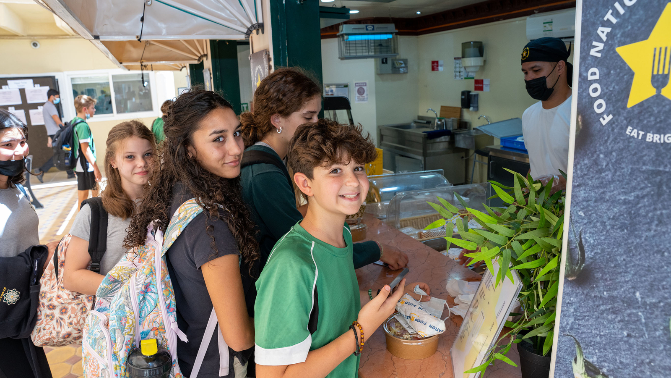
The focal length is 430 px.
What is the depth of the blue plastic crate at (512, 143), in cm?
548.4
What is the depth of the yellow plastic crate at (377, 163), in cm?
386.3
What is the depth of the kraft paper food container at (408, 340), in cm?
132.2
